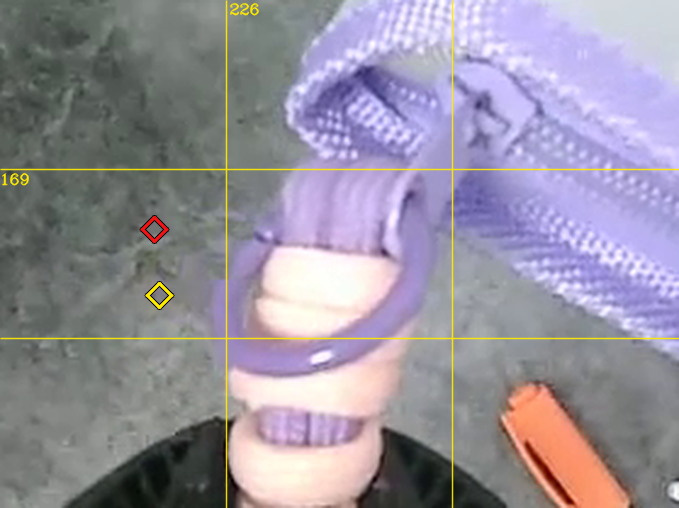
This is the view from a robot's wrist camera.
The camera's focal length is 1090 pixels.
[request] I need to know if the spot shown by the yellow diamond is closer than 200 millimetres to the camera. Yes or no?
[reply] No.
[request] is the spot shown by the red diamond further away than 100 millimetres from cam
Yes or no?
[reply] Yes.
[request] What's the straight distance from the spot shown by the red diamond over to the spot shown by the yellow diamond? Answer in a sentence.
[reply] The distance from the spot shown by the red diamond to the spot shown by the yellow diamond is 17 millimetres.
